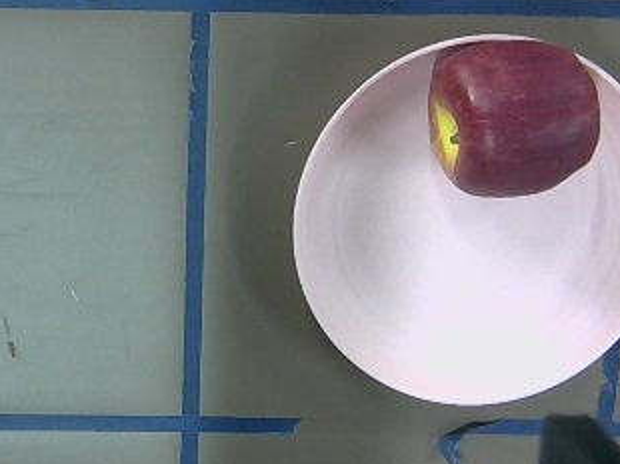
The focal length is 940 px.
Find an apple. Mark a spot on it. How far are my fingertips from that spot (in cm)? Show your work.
Where the fingertips would meet: pixel (255, 441), depth ≈ 15.9 cm
Apple: pixel (513, 103), depth ≈ 42.1 cm
Ahead = object depth - fingertip depth = 42.1 - 15.9 = 26.2 cm
Right of the fingertips ≈ 13.5 cm
Down from the fingertips ≈ -8.9 cm
Distance = √(ahead² + right² + down²) = √(26.2² + 13.5² + (-8.9)²) = 30.8 cm
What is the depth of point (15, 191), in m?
0.51
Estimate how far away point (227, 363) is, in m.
0.53
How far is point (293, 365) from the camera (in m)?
0.53
